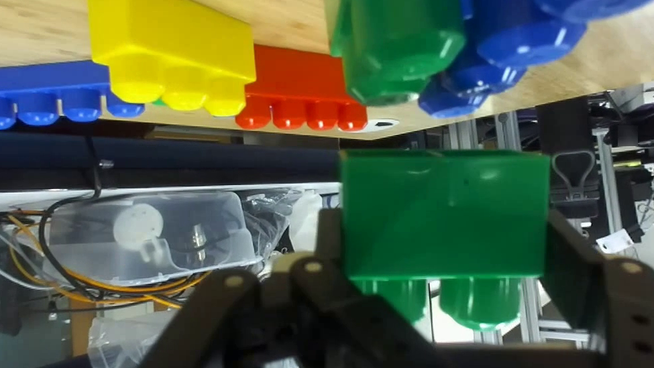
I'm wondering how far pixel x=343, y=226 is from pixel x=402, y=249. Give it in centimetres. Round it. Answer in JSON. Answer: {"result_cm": 2}
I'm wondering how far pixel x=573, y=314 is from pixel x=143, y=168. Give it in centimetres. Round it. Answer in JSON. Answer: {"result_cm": 70}
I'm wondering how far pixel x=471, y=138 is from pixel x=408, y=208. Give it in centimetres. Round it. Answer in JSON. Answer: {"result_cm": 83}
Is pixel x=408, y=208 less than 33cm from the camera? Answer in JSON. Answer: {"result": true}
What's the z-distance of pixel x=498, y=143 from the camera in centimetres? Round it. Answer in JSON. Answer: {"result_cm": 115}
